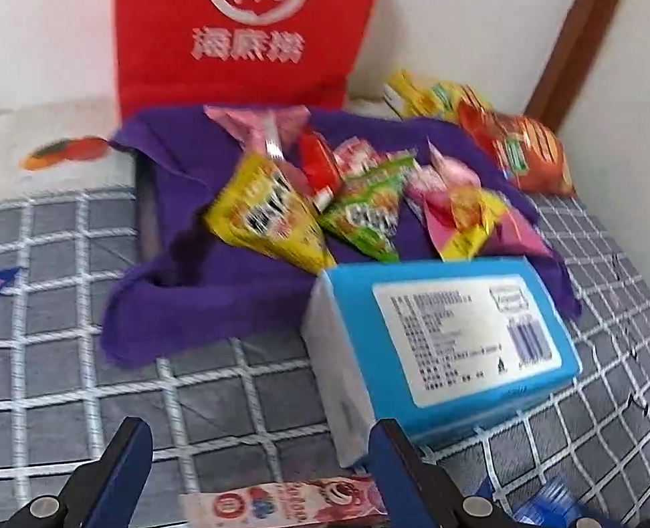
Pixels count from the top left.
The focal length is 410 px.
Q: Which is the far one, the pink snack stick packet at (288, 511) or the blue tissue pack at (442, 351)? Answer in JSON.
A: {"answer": "blue tissue pack"}
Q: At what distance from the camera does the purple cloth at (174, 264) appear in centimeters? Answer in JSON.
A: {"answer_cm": 20.8}
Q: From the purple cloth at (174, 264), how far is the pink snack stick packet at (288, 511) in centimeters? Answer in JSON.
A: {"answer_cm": 13.6}
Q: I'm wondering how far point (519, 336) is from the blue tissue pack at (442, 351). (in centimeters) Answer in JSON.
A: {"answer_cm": 5.8}
